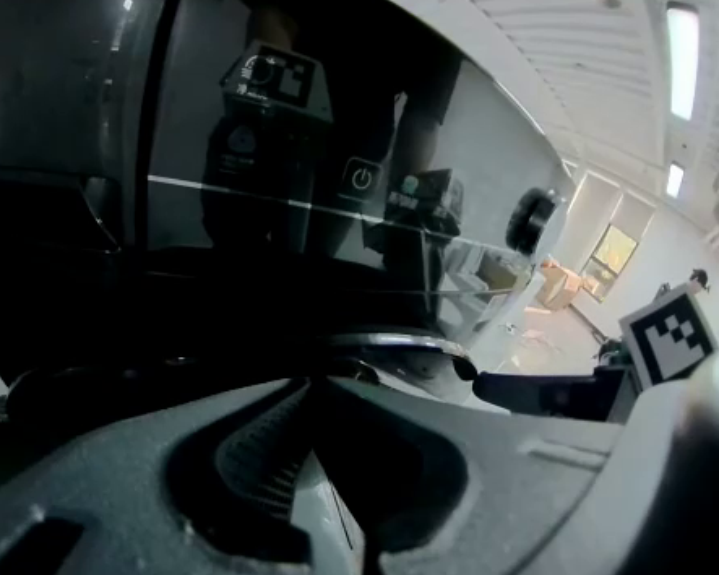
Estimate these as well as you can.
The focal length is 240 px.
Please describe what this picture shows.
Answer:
A gripper is positioned close to a glossy black surface that bears a power symbol and reflects its surroundings, with a bright white room visible to the right.
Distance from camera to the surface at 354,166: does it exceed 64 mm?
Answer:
yes
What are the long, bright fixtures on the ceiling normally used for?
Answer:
They are normally used to illuminate the room.
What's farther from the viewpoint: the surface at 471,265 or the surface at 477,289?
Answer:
the surface at 477,289
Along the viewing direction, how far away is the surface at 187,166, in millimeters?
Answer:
approx. 64 mm
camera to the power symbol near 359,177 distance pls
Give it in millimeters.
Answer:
approx. 97 mm
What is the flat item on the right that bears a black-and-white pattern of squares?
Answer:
It is a fiducial marker.
